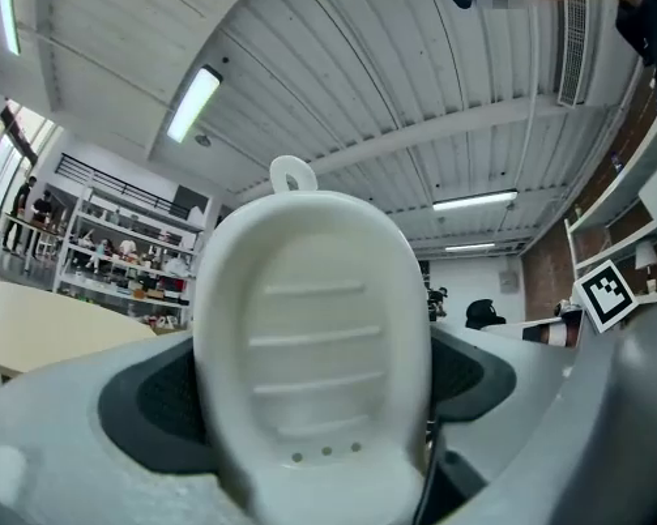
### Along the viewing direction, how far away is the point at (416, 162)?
219.5cm

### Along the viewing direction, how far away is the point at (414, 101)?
137.5cm

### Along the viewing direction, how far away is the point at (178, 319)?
276.5cm

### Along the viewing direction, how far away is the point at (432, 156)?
206.6cm

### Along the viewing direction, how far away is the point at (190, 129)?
182.0cm

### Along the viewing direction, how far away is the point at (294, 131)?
192.1cm

